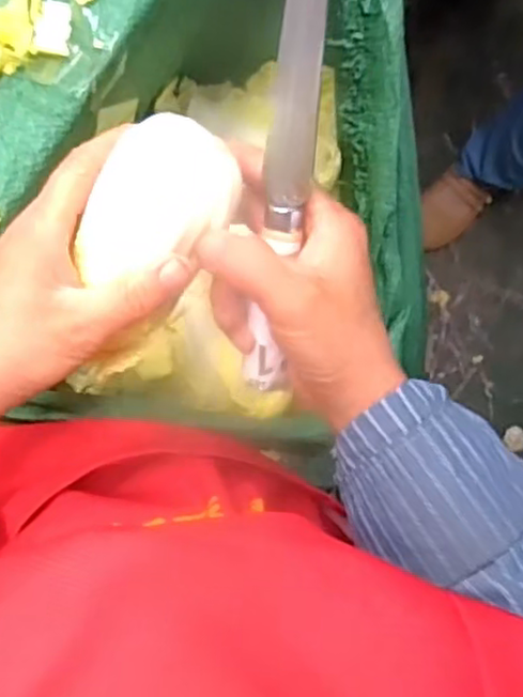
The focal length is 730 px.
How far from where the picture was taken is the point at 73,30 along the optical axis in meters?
0.43

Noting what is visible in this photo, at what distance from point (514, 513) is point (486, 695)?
150mm

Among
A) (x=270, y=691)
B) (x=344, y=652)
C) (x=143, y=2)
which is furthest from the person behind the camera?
(x=143, y=2)

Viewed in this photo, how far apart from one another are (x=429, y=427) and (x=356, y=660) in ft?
0.51

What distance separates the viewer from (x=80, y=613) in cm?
20.2

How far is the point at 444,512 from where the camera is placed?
326 millimetres

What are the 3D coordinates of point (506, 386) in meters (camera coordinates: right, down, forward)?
(0.423, 0.071, 1.290)

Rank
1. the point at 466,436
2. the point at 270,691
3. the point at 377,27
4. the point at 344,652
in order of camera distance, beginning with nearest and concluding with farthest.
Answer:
1. the point at 270,691
2. the point at 344,652
3. the point at 466,436
4. the point at 377,27

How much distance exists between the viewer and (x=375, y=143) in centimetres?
60.1

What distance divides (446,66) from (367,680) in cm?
128.3

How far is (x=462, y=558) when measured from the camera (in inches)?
12.67

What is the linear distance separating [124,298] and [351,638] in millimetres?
179

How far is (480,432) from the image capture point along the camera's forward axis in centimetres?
35.0

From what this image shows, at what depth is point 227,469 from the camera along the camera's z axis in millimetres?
401

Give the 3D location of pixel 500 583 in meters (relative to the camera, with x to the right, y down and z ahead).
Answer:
(0.105, 0.104, 0.316)

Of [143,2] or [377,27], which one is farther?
[377,27]

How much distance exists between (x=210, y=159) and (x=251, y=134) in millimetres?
400

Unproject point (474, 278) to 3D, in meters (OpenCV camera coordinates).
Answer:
(0.359, -0.113, 1.281)

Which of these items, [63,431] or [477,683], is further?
[63,431]

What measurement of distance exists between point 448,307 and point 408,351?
503 millimetres

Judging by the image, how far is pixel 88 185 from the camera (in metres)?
0.33

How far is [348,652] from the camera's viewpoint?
0.20m
